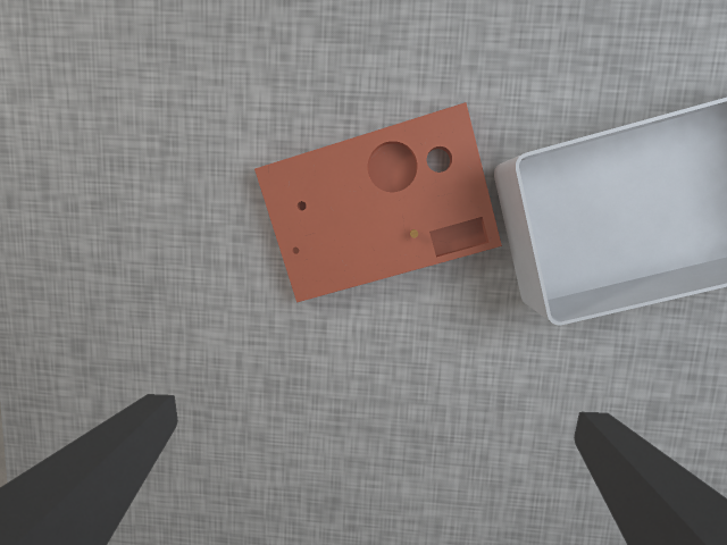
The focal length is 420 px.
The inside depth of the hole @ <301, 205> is 0.8 centimeters.
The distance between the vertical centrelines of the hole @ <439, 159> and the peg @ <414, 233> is 6.8 centimeters.
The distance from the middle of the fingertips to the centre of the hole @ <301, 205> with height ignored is 9.6 centimeters.
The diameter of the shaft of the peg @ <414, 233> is 0.7 centimeters.
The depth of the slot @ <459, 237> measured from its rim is 1.1 centimeters.
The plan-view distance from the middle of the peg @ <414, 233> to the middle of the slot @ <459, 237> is 4.1 centimeters.
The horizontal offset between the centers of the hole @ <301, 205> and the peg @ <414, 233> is 10.5 centimeters.
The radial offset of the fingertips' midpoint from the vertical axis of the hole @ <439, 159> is 10.5 centimeters.
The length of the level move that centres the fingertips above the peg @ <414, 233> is 3.8 centimeters.
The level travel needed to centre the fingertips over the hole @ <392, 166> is 8.9 centimeters.
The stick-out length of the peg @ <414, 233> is 0.7 centimeters.
